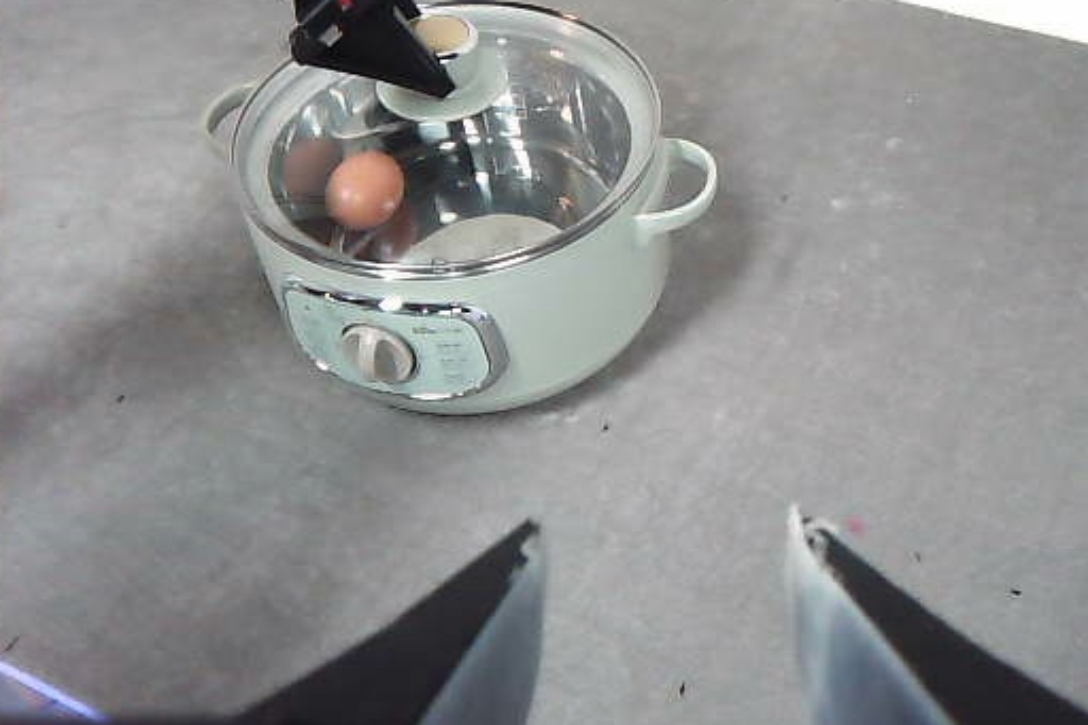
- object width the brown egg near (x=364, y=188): 5 cm
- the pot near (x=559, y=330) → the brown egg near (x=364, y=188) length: 17 cm
